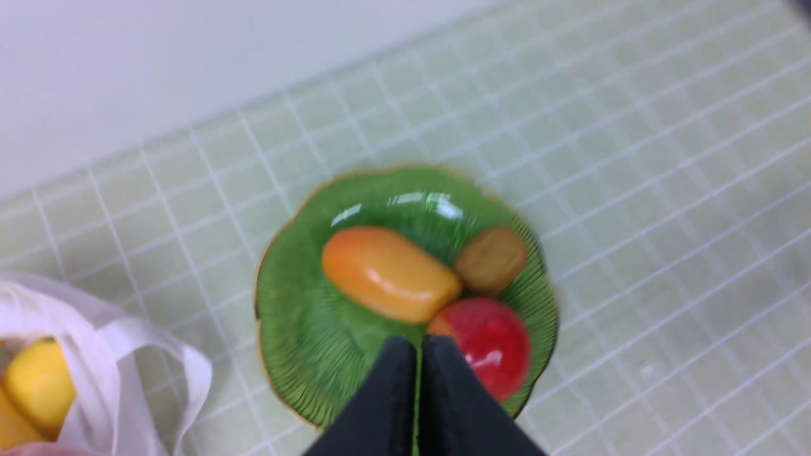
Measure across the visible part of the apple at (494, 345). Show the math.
Physical size ≈ 7.1 cm
Opposite edges: (453, 304), (526, 376)
Apparent size = √((526 - 453)² + (376 - 304)²) = 103 px
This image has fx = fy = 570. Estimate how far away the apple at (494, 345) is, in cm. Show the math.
Distance from the camera = focal length · physical size / apparent size = 570 · 7.1 / 103 = 39.3 cm
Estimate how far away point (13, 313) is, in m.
0.361
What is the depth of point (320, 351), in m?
0.458
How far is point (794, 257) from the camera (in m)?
0.534
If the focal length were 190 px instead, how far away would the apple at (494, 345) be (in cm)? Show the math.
Distance from the camera = focal length · physical size / apparent size = 190 · 7.1 / 103 = 13.1 cm
